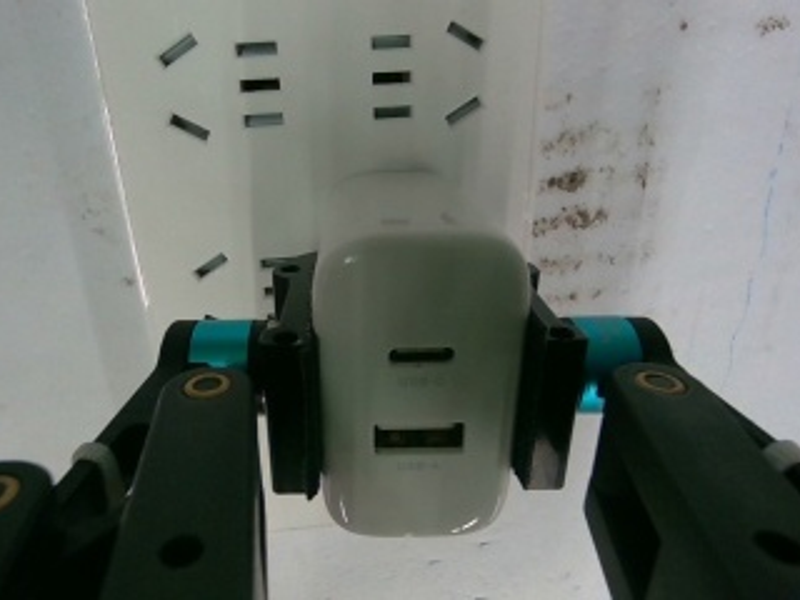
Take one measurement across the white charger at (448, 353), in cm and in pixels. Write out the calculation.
Physical size ≈ 3.1 cm
Endpoints: (321, 353), (521, 353)
Size in the image = 521 - 321 = 200 px
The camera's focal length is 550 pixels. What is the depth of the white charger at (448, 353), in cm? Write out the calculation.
Distance = focal length * physical size / size in the image = 550 * 3.1 / 200 = 8.5 cm
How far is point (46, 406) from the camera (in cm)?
15.6
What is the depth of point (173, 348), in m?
0.088
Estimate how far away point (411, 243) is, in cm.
7.7
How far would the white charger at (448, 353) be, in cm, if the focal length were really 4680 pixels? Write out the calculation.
Distance = focal length * physical size / size in the image = 4680 * 3.1 / 200 = 72.5 cm
